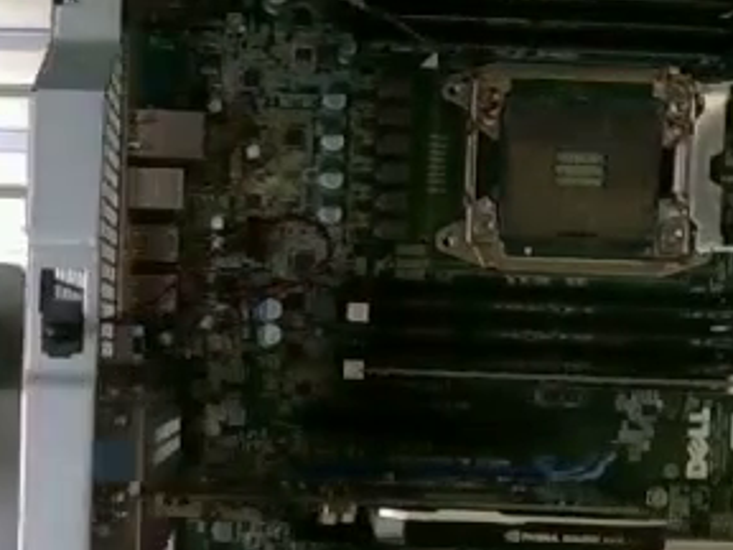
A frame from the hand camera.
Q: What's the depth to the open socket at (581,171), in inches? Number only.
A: 15.3
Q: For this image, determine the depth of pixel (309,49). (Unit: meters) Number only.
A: 0.385
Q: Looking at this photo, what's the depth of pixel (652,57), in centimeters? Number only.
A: 39.4
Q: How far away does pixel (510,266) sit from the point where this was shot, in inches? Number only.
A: 15.1
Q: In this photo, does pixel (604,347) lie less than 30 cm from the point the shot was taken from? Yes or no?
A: no
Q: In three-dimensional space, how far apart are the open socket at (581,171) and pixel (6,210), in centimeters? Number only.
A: 22.1
